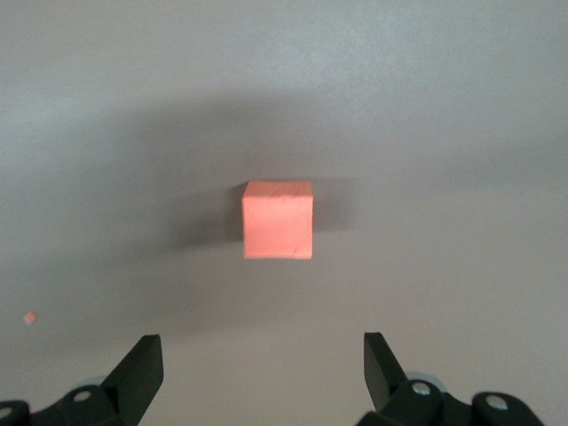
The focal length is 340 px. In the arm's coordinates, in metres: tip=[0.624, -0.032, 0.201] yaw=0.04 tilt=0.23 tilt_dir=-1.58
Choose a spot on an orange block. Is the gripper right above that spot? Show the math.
Orange block: pixel (277, 221)
Spot straight below the gripper: (274, 222)
Offset right in the image ≈ 0.002 m
Offset up in the image ≈ 0.002 m
Image right, in the arm's axes = (cos(yaw), sin(yaw)) = (cos(0.04), sin(0.04)) = (0.999, 0.040)
Image up, in the arm's axes = (-sin(yaw), cos(yaw)) = (-0.040, 0.999)
Move = offset right · image right + offset up · image up = 0.002 · (0.999, 0.040) + 0.002 · (-0.040, 0.999) = (0.002, 0.002) m
New position = tip + move = (0.624, -0.032) + (0.002, 0.002) = (0.626, -0.030) m
Length of the move = √(0.002² + 0.002²) = 0.003 m
Lined up (within 0.02 m)? 0.003 < 0.02, so yes
